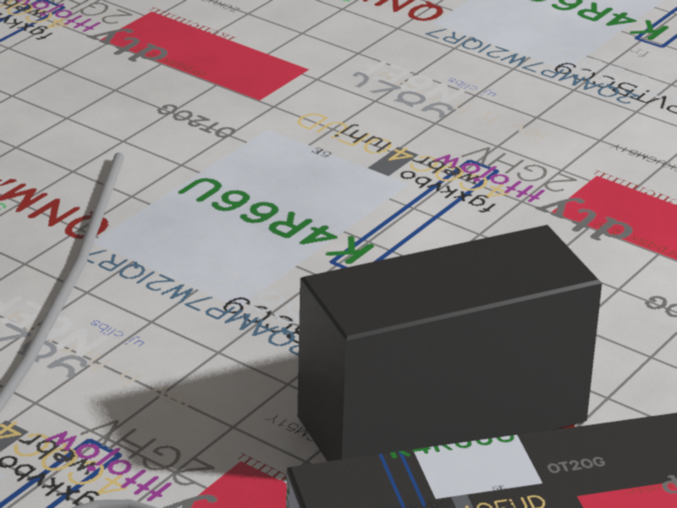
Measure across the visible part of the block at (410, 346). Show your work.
True span ~ 10.8 cm
Edges: (298, 362), (597, 320)
Span in pixels = sqrt((597 - 298)**2 + (362 - 320)**2) = 302 px
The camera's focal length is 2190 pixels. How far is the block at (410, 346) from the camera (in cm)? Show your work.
Depth = focal length * true span / span in pixels = 2190 * 10.8 / 302 = 78.3 cm
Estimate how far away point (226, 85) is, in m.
1.015
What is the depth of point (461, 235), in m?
0.912
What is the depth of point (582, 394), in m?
0.798
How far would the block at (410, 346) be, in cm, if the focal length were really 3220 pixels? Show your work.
Depth = focal length * true span / span in pixels = 3220 * 10.8 / 302 = 115.2 cm
